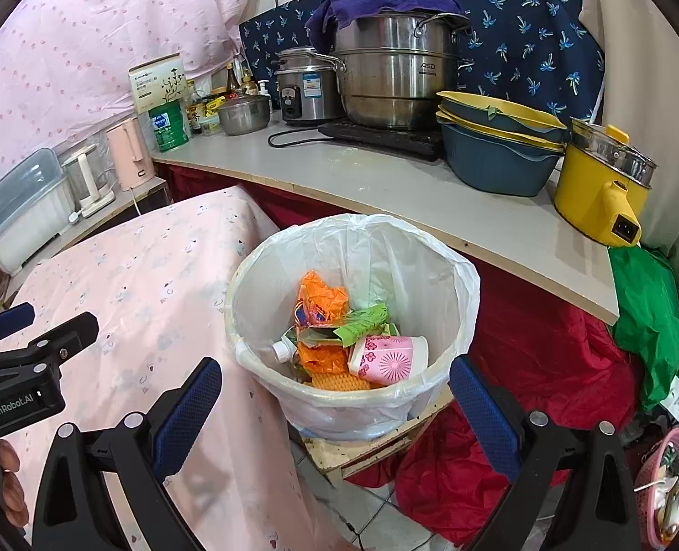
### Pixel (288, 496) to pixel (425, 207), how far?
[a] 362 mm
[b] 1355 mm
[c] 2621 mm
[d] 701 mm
[a]

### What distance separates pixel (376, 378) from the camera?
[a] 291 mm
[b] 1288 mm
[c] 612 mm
[a]

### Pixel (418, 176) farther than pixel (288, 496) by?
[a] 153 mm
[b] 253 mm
[b]

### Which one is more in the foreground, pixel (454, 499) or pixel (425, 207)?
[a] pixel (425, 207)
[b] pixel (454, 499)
[a]

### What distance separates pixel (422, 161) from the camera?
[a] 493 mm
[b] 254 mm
[a]

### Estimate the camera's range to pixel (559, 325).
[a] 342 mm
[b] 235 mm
[a]

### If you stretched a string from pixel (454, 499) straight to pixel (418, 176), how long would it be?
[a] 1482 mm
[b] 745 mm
[b]

